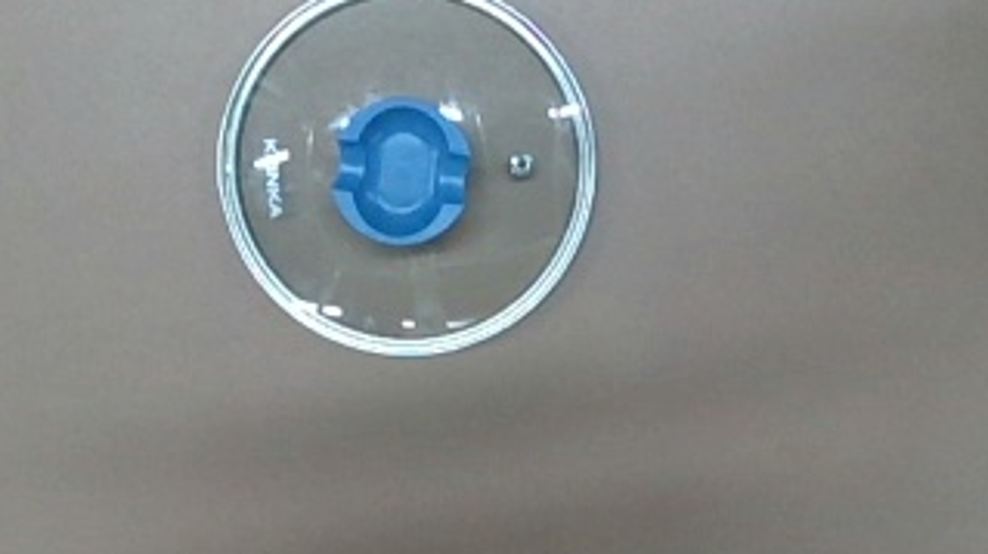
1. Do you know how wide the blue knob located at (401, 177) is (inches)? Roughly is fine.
2 in.
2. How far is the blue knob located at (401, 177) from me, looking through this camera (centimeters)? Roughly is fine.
50 cm.
